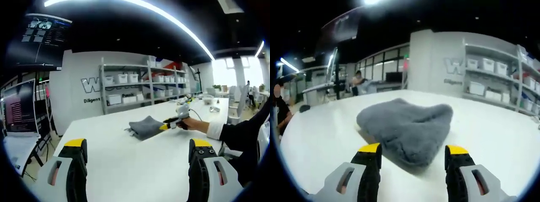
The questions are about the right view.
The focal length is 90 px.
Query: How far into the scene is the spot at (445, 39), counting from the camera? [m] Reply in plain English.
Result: Its depth is about 1.99 metres.
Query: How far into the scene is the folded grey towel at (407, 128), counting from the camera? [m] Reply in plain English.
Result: Its depth is about 0.15 metres.
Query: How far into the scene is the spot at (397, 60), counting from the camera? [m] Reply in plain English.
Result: Its depth is about 3.62 metres.
